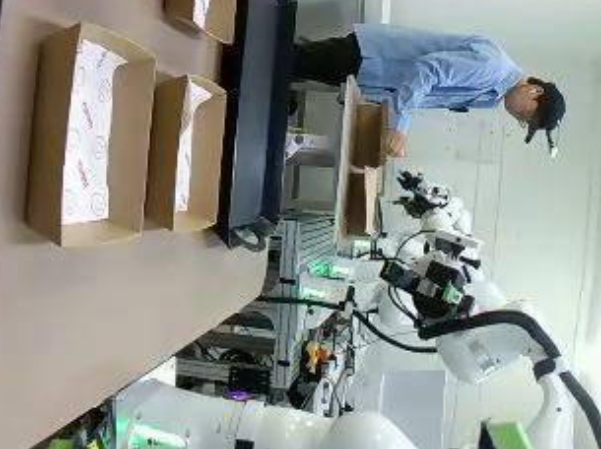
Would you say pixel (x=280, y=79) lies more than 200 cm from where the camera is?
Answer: no
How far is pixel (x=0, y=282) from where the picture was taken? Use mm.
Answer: ~427 mm
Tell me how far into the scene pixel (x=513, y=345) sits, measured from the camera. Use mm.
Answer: ~1047 mm
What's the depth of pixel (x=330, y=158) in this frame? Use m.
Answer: ~2.711 m
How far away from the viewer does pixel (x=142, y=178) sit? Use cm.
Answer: ~57.5 cm
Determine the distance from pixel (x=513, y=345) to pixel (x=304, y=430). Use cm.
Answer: ~34.0 cm
